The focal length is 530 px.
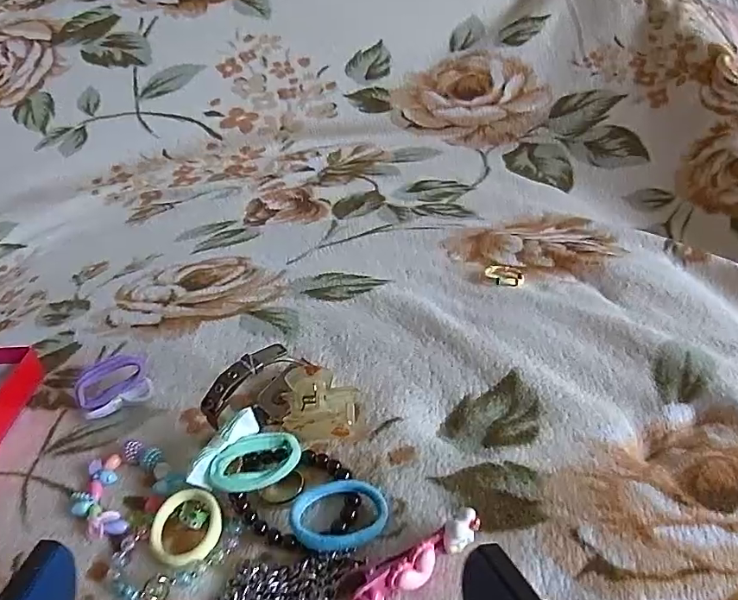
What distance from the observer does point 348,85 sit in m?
0.61

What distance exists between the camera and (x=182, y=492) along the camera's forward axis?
8.87 inches

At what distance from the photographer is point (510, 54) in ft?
1.96

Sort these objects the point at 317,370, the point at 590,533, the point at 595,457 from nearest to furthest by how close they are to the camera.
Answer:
the point at 590,533 → the point at 595,457 → the point at 317,370

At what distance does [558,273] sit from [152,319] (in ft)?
1.01

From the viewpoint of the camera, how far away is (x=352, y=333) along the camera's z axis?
1.099ft

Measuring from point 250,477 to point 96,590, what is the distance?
0.09 meters

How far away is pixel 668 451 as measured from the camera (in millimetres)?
231

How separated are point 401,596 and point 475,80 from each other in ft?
1.90

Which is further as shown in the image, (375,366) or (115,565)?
(375,366)

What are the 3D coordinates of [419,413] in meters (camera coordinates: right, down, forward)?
(0.027, 0.058, 0.272)

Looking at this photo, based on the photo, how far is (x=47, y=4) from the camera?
1.704 ft

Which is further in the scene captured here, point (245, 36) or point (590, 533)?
point (245, 36)

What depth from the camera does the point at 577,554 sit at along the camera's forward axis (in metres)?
0.18

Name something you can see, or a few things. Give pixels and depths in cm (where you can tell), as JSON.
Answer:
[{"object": "small gold ring", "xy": [506, 277]}, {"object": "box", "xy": [15, 378], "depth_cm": 30.4}, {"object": "chain", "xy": [280, 589]}]

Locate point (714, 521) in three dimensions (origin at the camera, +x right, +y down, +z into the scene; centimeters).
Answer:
(16.0, 8.6, 18.6)

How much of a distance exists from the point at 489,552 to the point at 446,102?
0.58 m

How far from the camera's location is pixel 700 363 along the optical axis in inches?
10.60
